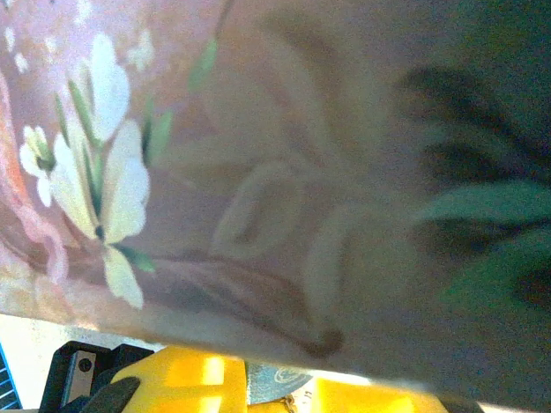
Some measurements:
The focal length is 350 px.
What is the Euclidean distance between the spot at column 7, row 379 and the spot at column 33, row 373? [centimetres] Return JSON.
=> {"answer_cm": 18.5}
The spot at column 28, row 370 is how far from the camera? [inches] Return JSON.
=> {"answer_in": 16.2}
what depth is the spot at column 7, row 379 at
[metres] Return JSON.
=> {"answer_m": 0.523}
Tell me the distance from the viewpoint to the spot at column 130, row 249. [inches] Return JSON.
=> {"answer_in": 1.9}
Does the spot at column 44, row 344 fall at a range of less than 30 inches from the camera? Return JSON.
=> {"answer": true}
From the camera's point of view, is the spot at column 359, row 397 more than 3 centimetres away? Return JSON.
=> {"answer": true}
